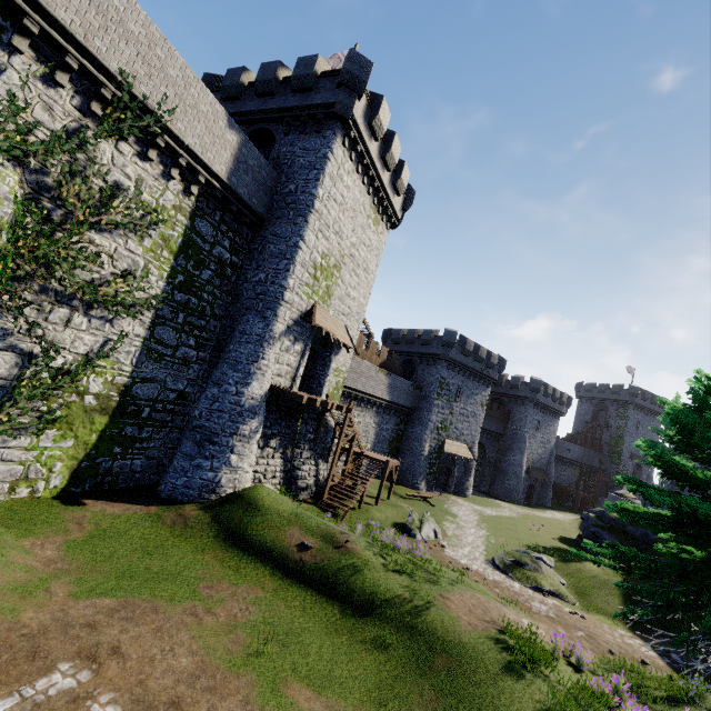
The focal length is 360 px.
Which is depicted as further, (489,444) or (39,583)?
(489,444)

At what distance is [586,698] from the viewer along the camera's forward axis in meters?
9.34

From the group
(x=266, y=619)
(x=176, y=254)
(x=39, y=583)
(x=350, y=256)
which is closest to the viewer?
(x=39, y=583)

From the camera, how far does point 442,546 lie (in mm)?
21203

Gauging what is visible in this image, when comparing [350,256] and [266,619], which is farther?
[350,256]

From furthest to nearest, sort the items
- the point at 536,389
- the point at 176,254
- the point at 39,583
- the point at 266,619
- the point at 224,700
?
the point at 536,389 → the point at 176,254 → the point at 266,619 → the point at 39,583 → the point at 224,700

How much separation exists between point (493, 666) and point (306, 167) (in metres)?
21.0

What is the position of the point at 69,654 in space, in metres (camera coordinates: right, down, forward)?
(-5.62, 5.88, 6.98)

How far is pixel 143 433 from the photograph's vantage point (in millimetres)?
15281

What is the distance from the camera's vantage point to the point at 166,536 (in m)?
12.9

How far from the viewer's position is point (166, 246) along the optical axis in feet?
47.3

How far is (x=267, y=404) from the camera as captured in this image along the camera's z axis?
1727 centimetres

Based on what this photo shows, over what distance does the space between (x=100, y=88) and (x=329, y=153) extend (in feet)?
32.4

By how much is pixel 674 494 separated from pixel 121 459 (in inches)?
711

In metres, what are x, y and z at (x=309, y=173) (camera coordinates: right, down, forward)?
(-2.35, -9.25, 18.11)

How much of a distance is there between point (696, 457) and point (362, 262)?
1906cm

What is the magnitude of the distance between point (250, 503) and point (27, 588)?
24.9 feet

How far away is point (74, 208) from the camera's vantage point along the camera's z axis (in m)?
11.1

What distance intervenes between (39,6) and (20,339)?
9.06 m

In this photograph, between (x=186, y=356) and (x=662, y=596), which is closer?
(x=662, y=596)

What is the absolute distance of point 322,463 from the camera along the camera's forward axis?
934 inches

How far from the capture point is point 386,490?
31562 mm

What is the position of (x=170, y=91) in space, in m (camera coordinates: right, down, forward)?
(-6.69, -9.54, 12.85)
